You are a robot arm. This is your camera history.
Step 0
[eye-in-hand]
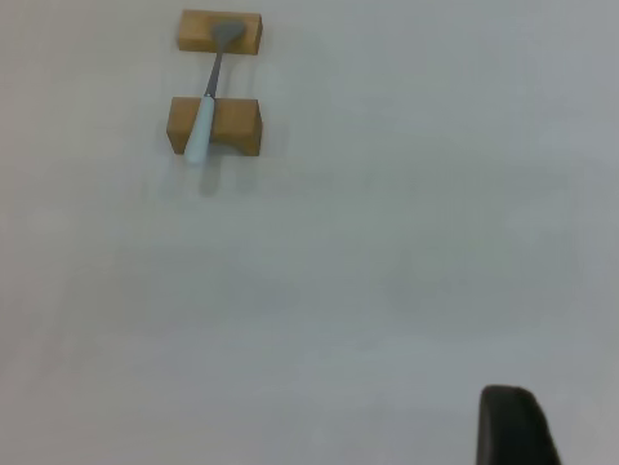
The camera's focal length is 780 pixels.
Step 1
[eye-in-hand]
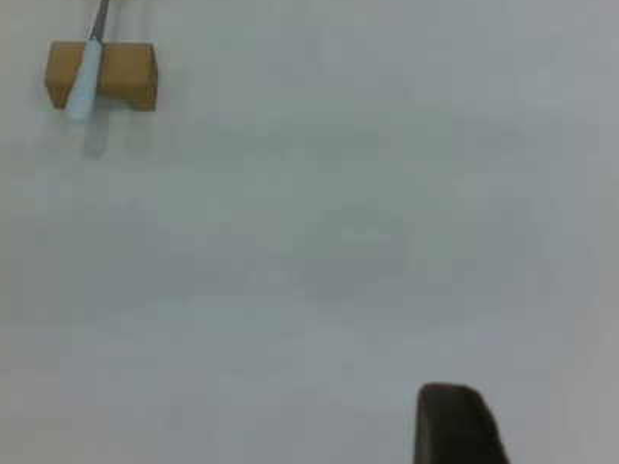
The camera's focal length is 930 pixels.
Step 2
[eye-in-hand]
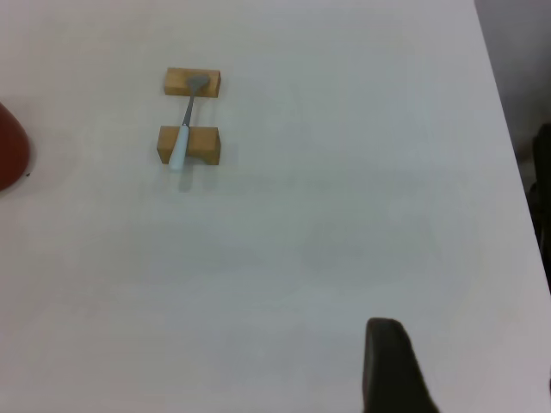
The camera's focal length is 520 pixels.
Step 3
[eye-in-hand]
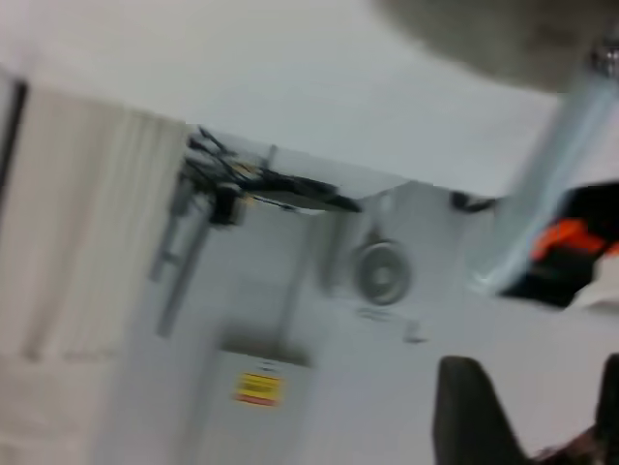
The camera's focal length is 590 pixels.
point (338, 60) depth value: 0.388 metres
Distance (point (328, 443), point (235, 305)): 0.768 metres
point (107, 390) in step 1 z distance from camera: 0.473 metres
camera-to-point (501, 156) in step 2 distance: 0.559 metres
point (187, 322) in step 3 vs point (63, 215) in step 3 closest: point (63, 215) in step 3
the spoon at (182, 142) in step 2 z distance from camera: 0.530 metres
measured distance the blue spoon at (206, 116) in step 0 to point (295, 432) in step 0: 0.218 metres
